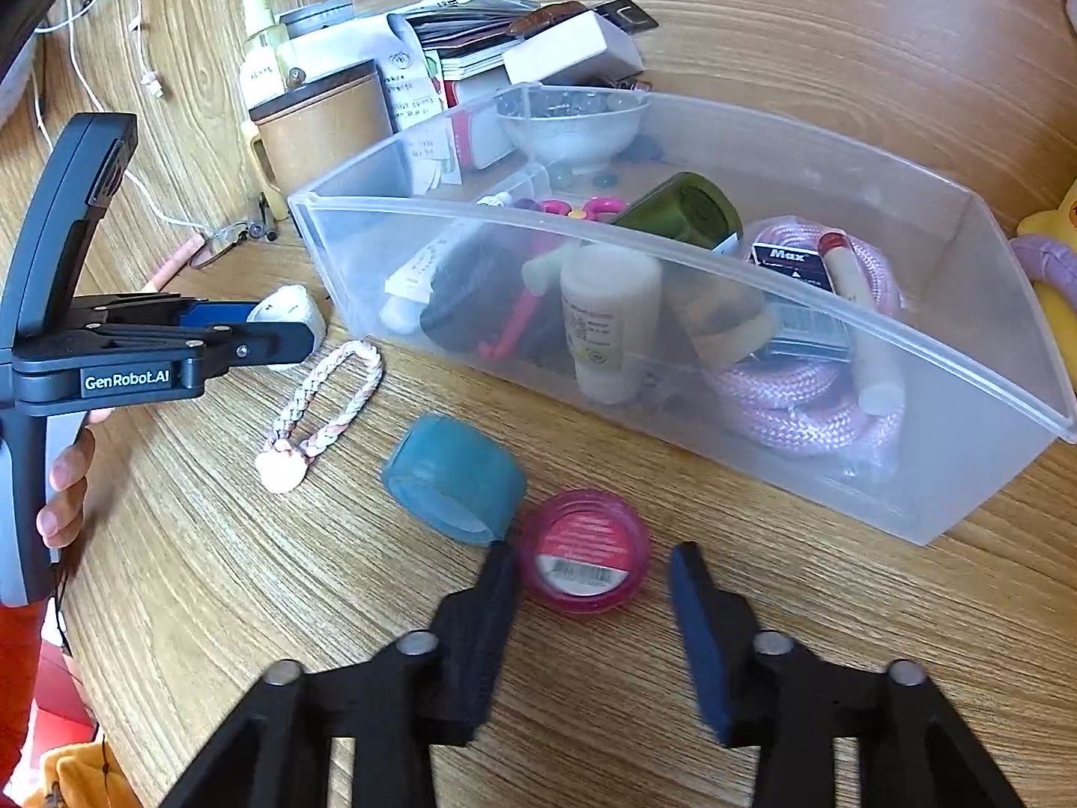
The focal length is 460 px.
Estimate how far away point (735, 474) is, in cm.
14.6
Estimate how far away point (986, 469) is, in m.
0.09
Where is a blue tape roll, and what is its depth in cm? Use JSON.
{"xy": [447, 474], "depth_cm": 10.9}
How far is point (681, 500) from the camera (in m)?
0.14
